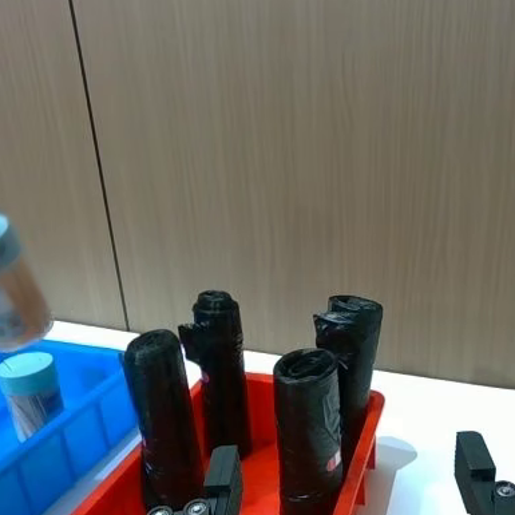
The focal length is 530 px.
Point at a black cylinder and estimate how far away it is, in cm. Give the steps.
Position in the image: (304, 375)
Edges: (280, 459), (340, 457)
Size in the image = sqrt((340 - 280)^2 + (459 - 457)^2) = 60 px
True size: about 4.1 cm
Depth = focal length * true size / size in the image = 530 * 4.1 / 60 = 36.2 cm
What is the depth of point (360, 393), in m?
0.440
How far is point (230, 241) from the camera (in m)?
0.664
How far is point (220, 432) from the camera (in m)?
0.483
